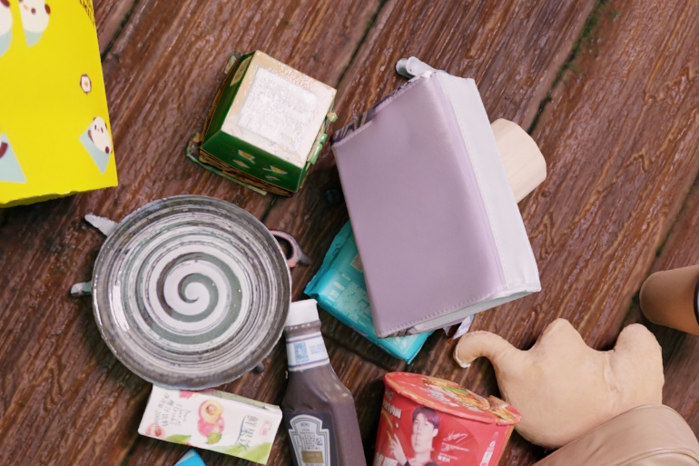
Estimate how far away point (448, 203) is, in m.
0.683
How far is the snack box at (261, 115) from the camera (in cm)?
76.1
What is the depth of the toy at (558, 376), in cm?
86.2
